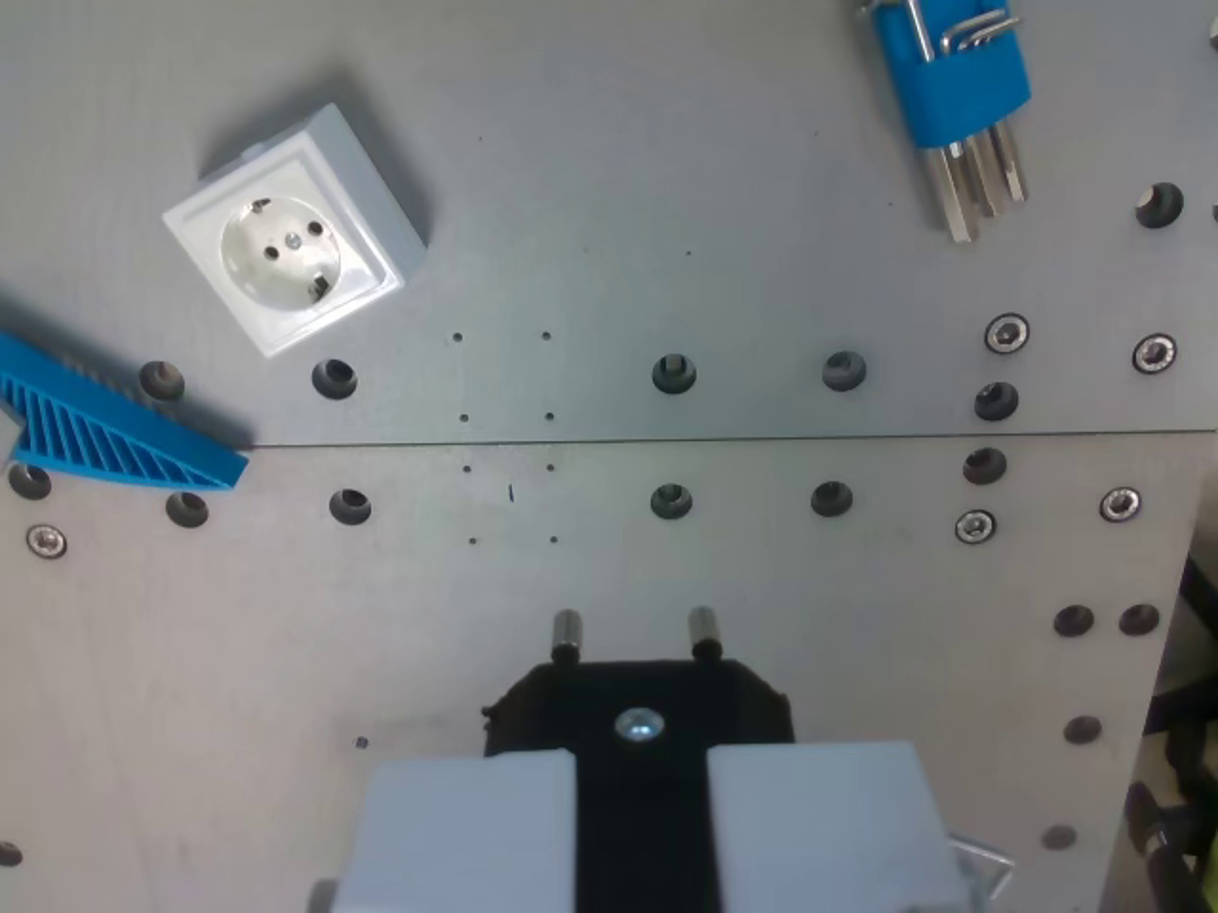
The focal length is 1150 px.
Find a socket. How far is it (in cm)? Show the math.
Location: (297, 233)
Edges: (214, 288), (381, 183)
Span in pixels = √((381 - 214)² + (288 - 183)²) = 197 px
Actual span ≈ 7.1 cm
Depth = focal length · actual span / span in pixels = 1150 · 7.1 / 197 = 41.4 cm
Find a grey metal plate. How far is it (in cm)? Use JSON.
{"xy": [636, 179], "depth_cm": 43.6}
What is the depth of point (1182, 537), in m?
0.52
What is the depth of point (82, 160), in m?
0.43
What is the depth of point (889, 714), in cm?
56.0
